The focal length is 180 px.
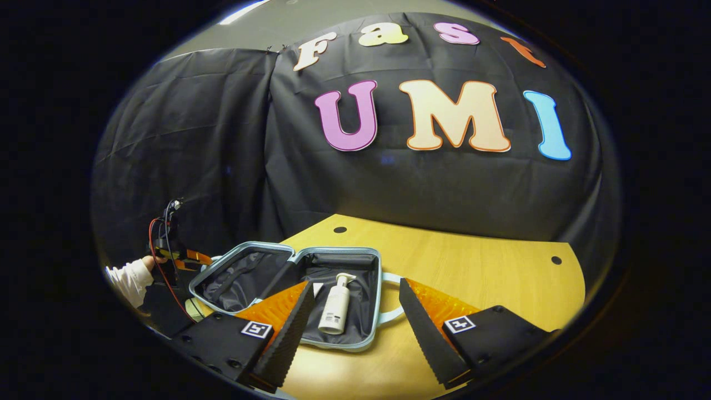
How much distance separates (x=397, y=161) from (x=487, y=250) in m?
0.493

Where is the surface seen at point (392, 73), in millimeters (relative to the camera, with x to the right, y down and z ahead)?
(145, -602, 522)

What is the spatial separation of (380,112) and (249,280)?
2.475 feet

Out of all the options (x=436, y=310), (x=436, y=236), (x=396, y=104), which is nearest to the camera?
(x=436, y=310)

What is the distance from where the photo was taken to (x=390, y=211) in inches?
28.94

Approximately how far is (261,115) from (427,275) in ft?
3.956

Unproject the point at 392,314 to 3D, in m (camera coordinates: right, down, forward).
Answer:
(0.068, 0.233, 0.273)

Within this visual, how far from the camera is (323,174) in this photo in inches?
32.81

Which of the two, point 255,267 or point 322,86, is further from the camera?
point 322,86

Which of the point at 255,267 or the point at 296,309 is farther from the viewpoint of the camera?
the point at 255,267

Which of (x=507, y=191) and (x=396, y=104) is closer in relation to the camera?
(x=507, y=191)

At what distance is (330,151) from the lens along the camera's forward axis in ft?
2.501

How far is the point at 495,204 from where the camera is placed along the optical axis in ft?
1.630

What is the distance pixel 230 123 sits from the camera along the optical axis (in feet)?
2.302

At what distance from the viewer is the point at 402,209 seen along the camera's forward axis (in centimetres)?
70.1

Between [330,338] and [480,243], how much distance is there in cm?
59.7

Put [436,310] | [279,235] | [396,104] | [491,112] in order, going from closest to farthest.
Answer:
[436,310] → [491,112] → [396,104] → [279,235]

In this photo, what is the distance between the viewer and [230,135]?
718mm

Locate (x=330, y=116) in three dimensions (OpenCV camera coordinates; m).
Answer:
(-0.114, -0.445, 0.702)

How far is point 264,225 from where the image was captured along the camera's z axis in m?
0.980

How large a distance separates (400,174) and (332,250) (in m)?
0.397

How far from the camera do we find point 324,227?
2.655 ft

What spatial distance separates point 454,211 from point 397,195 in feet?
0.768
